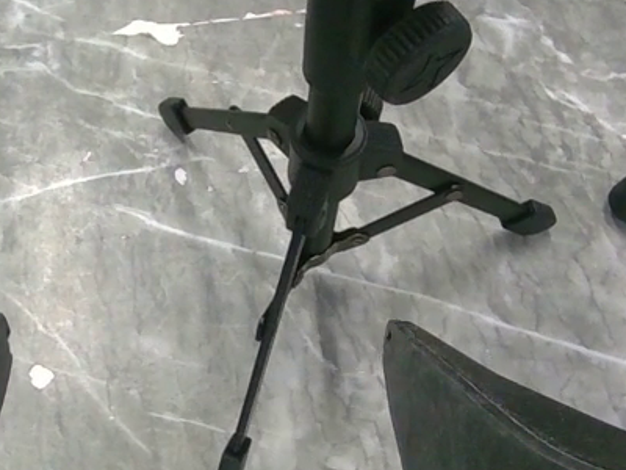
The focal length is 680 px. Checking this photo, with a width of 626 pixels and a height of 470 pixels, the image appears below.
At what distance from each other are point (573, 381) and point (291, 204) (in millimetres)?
139

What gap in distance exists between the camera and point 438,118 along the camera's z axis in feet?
1.043

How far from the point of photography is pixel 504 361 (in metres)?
0.278

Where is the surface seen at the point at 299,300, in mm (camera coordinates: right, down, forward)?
(-6, 27, 285)

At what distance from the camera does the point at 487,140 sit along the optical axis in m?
0.314

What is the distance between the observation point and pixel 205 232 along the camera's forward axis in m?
0.295

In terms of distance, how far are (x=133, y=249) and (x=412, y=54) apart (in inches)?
7.00

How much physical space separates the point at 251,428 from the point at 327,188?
4.39 inches

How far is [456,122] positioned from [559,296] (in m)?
0.088

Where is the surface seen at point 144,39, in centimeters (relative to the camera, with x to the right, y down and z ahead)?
(-8.5, -9.8, 33.3)

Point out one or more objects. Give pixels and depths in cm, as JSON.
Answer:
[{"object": "stem", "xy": [343, 19], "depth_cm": 15.1}]

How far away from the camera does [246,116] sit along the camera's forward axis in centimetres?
25.2

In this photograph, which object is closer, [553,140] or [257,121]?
[257,121]

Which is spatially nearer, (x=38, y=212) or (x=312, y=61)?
(x=312, y=61)

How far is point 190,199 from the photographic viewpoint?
301mm

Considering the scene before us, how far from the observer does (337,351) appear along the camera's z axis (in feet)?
0.910

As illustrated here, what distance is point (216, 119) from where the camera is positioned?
0.267 m

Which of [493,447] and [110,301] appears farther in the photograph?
[110,301]
